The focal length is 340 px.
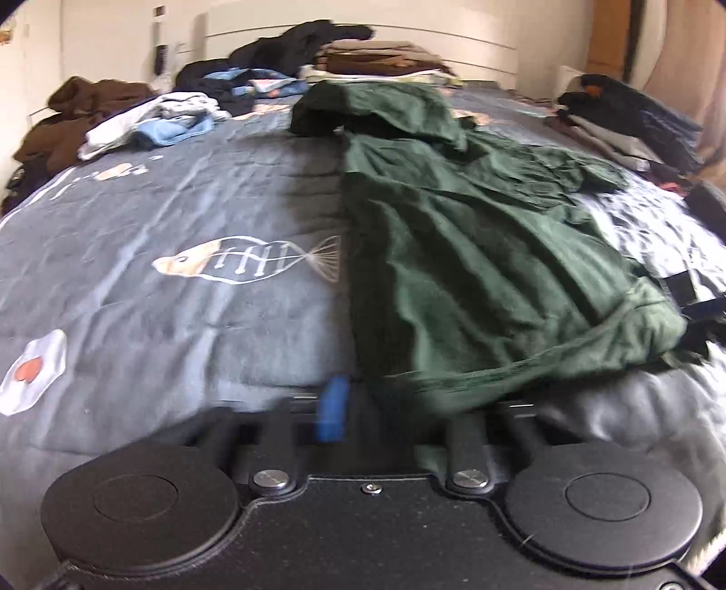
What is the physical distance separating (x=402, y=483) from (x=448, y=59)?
6.508 ft

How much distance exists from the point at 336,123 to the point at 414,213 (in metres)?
0.295

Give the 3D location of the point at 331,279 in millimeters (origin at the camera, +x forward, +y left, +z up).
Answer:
(212, 25, 13)

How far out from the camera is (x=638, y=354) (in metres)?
0.136

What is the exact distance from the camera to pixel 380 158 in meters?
0.310

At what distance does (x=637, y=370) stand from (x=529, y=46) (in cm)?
214.8

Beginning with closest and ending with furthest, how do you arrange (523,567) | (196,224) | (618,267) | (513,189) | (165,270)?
(523,567) < (618,267) < (165,270) < (196,224) < (513,189)

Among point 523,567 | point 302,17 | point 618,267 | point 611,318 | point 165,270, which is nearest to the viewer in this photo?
point 523,567

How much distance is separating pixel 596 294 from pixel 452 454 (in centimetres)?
12.5

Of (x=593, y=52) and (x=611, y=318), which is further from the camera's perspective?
(x=593, y=52)

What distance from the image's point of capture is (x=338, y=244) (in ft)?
0.799

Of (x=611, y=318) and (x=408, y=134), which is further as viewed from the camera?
(x=408, y=134)

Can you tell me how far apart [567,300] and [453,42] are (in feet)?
6.269

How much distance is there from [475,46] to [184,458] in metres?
2.074

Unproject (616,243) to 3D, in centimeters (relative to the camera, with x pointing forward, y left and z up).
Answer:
(29.5, -26.5, 6.1)

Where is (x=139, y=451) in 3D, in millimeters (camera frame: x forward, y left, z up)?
(61, 55, -36)

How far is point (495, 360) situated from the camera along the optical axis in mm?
130

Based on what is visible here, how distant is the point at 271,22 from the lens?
48.75 inches

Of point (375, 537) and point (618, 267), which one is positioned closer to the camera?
point (375, 537)

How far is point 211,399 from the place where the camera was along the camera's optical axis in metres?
0.137

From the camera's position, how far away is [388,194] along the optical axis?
0.224 m

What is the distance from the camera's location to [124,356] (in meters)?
0.148

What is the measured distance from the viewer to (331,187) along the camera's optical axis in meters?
0.321
